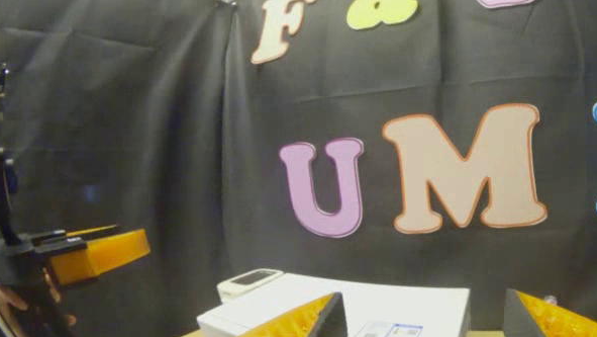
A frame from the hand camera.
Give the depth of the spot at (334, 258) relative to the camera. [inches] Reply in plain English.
The spot at (334, 258) has a depth from the camera of 34.8 in.
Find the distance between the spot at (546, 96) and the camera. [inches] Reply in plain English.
In this image, the depth of the spot at (546, 96) is roughly 19.5 in.
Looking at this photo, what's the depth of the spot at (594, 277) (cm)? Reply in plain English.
The spot at (594, 277) lies at roughly 44.3 cm from the camera.
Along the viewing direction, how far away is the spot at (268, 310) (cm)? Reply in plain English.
The camera is separated from the spot at (268, 310) by 53.6 cm.
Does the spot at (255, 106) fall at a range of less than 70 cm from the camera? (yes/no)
No.
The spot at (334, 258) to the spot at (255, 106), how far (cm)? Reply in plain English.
The straight-line distance between the spot at (334, 258) and the spot at (255, 106) is 60.5 cm.
